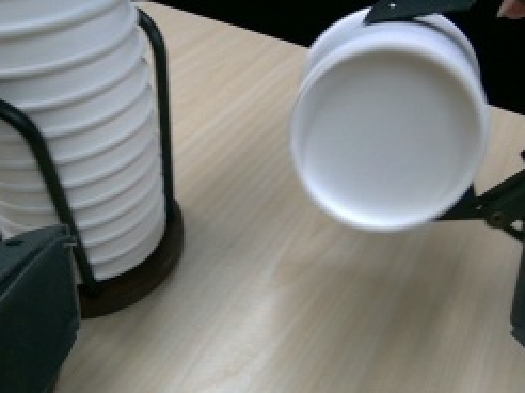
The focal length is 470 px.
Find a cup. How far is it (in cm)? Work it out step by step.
Location: (389, 122)
Opposite edges: (293, 113), (485, 133)
Size in the image = sqrt((485 - 293)**2 + (133 - 113)**2) = 193 px
True size ~ 6.9 cm
Distance from the camera = focal length * true size / size in the image = 470 * 6.9 / 193 = 16.8 cm
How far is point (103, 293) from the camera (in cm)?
24.1
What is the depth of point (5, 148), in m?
0.180
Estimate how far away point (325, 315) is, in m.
0.252
